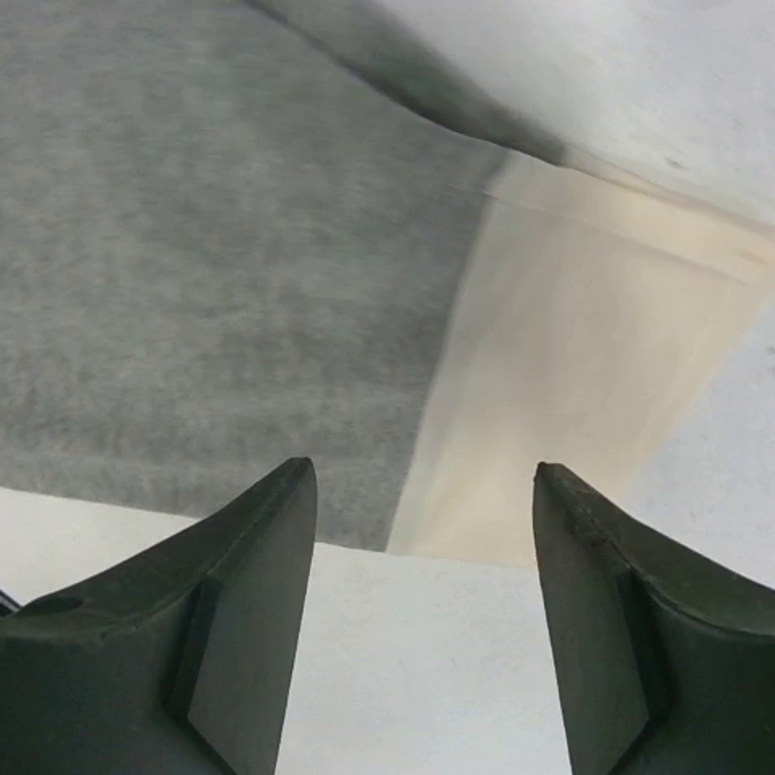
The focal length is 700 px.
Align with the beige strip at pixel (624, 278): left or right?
right
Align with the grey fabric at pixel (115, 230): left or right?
left
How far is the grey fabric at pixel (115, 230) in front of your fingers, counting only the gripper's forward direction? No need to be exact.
about 6cm
